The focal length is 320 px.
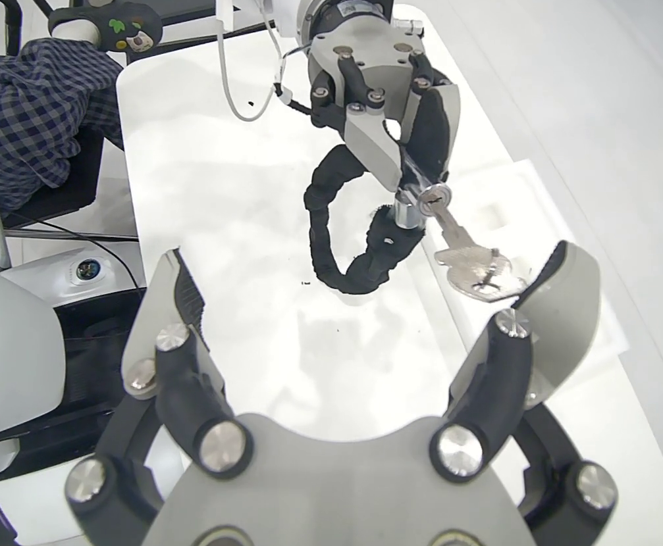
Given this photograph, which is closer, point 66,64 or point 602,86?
point 66,64

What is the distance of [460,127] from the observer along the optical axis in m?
0.494

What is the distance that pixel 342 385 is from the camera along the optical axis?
1.410ft

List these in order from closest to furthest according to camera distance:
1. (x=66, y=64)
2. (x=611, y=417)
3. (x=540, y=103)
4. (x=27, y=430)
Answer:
1. (x=611, y=417)
2. (x=66, y=64)
3. (x=27, y=430)
4. (x=540, y=103)

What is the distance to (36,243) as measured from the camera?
3.530 feet

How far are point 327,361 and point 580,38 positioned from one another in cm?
193.7

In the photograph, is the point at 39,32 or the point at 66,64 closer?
the point at 66,64

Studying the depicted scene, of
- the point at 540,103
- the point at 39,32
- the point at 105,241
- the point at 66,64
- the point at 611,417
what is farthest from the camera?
the point at 39,32

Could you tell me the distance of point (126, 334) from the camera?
0.753 metres

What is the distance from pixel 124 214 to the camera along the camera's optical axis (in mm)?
1119

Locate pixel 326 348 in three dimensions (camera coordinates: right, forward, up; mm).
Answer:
(-8, 439, -101)

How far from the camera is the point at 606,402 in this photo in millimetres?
419

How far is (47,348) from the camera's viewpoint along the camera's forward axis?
0.391 meters

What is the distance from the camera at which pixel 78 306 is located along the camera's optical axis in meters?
0.682

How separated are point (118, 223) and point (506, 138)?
1.495 m

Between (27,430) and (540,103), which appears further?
(540,103)

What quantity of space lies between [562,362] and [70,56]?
2.528ft

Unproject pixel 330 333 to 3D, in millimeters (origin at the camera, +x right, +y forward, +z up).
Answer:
(-2, 443, -81)

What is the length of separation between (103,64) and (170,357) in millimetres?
735

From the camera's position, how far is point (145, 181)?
1.581ft

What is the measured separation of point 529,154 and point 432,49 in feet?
2.848

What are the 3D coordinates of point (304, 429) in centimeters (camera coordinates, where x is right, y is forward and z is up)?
(-3.5, 42.0, -19.6)

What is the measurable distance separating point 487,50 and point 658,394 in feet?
4.950
